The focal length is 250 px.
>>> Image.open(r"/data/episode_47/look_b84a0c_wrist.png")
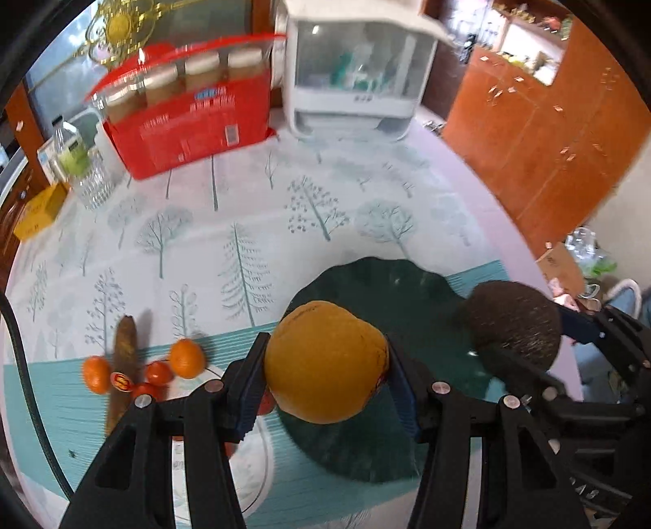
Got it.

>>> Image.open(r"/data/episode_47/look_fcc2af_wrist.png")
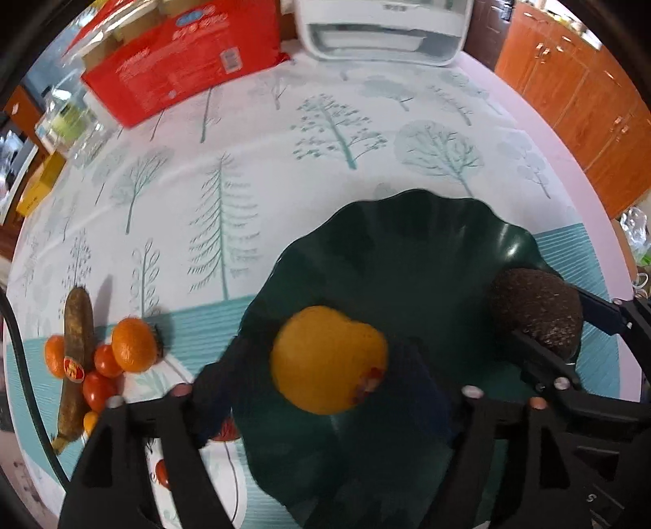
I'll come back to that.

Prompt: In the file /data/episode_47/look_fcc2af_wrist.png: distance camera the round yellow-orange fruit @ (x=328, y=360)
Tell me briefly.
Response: 3.9 inches or so.

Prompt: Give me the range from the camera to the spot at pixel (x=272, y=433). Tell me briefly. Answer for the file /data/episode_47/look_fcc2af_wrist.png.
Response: Close to 4.6 inches.

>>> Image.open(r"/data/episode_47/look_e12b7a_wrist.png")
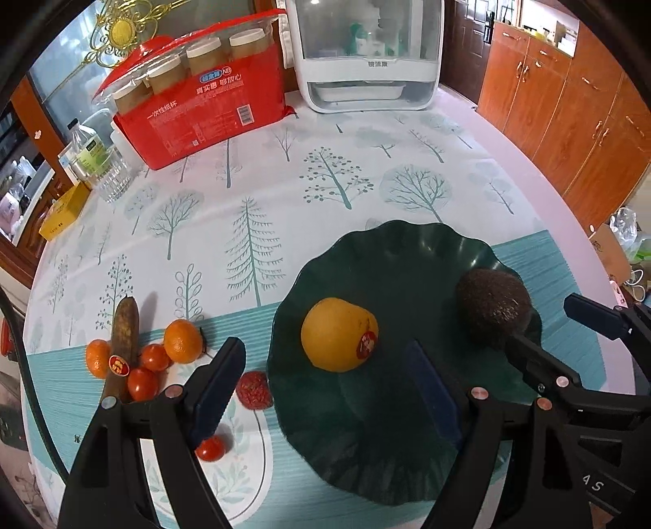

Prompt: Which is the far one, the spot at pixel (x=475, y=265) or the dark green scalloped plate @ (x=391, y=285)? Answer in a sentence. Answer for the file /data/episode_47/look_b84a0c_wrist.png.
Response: My answer is the spot at pixel (x=475, y=265).

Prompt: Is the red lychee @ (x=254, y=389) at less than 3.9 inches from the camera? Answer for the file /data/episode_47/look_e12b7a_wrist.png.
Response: No

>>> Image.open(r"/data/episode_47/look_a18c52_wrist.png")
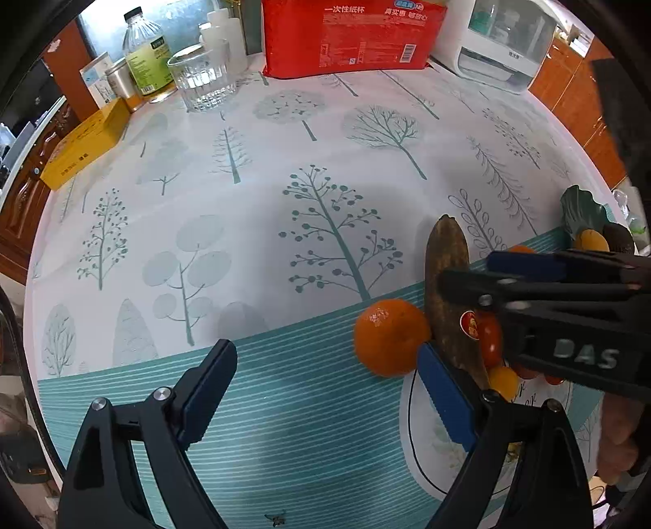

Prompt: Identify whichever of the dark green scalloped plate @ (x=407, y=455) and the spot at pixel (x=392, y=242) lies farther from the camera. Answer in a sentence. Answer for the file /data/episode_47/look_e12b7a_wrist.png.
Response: My answer is the spot at pixel (x=392, y=242).

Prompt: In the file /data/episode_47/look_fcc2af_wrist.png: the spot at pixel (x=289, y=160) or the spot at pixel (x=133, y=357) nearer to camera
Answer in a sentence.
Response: The spot at pixel (x=133, y=357) is in front.

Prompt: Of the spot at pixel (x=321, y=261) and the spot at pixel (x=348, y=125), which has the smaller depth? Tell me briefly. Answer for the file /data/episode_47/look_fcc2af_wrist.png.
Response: Looks like the spot at pixel (x=321, y=261).

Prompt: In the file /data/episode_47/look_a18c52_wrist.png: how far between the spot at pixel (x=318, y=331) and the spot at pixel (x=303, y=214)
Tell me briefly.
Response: Best guess: 3.6 inches.

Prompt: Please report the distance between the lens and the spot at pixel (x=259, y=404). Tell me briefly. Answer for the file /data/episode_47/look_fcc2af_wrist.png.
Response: Around 4.7 inches.

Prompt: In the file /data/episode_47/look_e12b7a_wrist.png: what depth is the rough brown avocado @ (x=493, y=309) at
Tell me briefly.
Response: Estimated at 6.2 inches.

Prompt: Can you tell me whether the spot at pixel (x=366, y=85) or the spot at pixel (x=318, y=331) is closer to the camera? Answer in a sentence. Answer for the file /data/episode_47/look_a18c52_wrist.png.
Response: The spot at pixel (x=318, y=331) is in front.

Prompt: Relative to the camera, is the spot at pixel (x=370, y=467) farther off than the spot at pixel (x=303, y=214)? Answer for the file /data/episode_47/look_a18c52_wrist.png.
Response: No

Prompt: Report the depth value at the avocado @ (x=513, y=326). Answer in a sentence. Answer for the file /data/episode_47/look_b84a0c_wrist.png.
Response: It's about 3.9 inches away.

